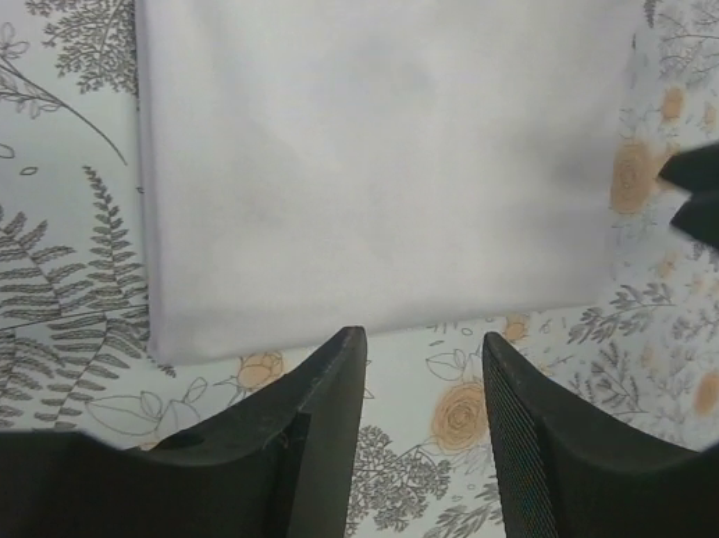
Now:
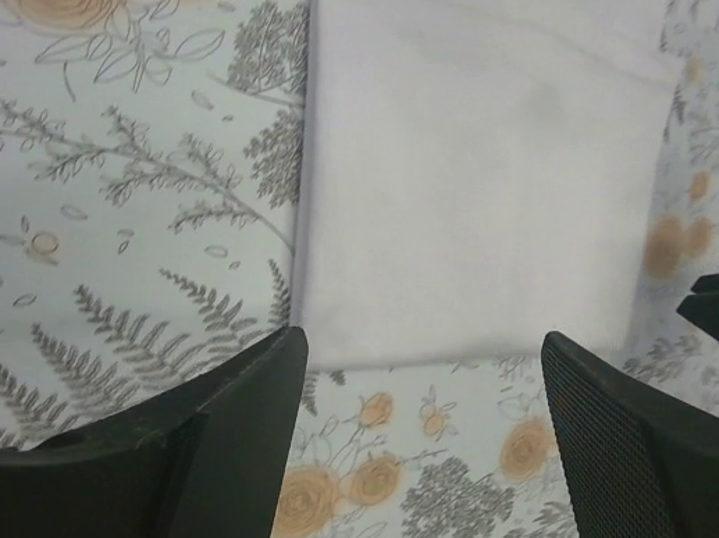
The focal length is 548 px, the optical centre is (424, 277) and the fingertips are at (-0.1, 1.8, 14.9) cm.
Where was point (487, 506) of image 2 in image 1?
[417, 483]
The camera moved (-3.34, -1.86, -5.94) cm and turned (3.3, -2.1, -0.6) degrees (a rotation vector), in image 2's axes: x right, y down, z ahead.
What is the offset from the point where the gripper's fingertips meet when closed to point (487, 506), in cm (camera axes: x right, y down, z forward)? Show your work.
Match in image 1: (417, 483)
Lens distortion: small
Without the rotation = (417, 483) rotated by (-3.3, 2.1, 0.6) degrees = (435, 520)
Shift in x = 435 - 487 = -52 px
Pixels from centre = 435 - 424 = 11 px
Depth = (focal length * move right - pixels from centre * move ahead) / shift = (548 * (-3.34) - 11 * (-5.94)) / (-52) = (-1830.32 - (-65.34)) / (-52) = -1764.98 / (-52) = 33.9 cm
Right of the camera = (x - centre x) * depth / focal length = (487 - 424) * 33.9 / 548 = 3.9 cm
Down from the camera = (y - centre y) * depth / focal length = (506 - 277) * 33.9 / 548 = 14.2 cm
From the fingertips = (right, down, depth) - fingertips = (3.9, 14.2, 33.9) - (-0.1, 1.8, 14.9) = (4.0, 12.4, 19.0) cm
Between the fingers? no
